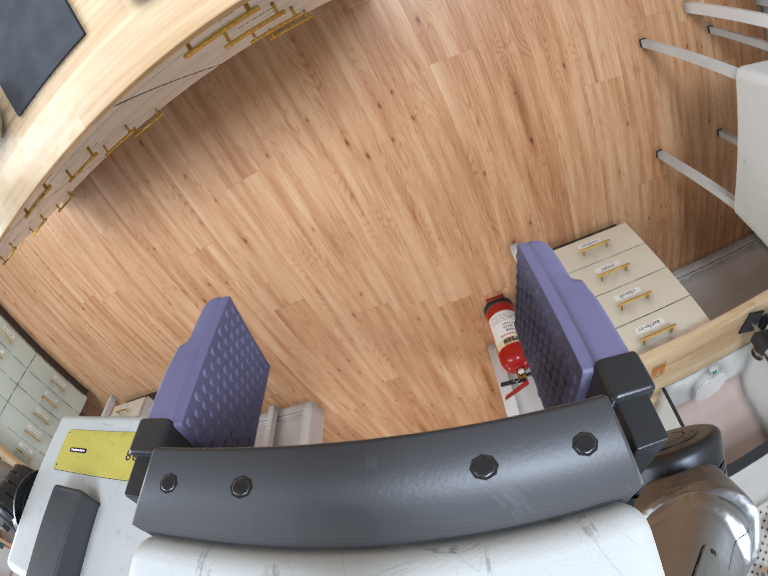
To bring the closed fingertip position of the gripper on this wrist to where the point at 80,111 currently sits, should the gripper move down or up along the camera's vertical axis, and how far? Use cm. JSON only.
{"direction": "up", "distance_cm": 26.8}

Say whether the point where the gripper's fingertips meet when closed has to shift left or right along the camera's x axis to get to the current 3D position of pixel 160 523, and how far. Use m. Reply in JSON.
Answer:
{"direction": "left", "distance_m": 0.041}

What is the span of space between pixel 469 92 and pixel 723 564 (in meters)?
1.39

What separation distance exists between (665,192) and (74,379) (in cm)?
388.5

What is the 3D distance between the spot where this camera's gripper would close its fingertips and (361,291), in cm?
162.6

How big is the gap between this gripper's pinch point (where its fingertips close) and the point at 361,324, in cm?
176.2

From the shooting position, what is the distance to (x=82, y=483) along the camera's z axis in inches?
13.31

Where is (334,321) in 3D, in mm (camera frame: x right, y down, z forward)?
(-241, 163, 1865)

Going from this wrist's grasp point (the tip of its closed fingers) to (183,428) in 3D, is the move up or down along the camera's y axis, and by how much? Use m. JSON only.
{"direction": "down", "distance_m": 0.027}

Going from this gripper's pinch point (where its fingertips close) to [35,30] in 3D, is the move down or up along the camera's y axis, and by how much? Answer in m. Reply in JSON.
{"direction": "up", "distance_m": 0.379}

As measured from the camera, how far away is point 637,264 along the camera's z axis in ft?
4.10

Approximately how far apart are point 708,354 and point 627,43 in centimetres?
115.4

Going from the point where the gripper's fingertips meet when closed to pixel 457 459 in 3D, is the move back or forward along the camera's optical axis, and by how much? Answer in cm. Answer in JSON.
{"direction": "back", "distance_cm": 7.2}

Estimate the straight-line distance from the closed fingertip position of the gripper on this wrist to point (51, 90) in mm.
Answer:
629

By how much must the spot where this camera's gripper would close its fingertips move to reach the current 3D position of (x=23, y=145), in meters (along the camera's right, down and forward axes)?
(-0.600, -0.246, 0.282)

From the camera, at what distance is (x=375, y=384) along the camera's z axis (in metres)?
2.18

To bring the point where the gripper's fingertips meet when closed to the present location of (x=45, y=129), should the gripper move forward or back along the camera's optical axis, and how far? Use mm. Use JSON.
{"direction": "forward", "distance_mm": 275}

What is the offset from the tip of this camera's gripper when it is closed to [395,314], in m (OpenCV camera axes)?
(0.057, 0.118, 1.716)

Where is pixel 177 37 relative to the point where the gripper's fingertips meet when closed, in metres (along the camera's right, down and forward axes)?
(-0.257, -0.323, 0.234)

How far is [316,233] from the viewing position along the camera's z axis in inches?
61.34
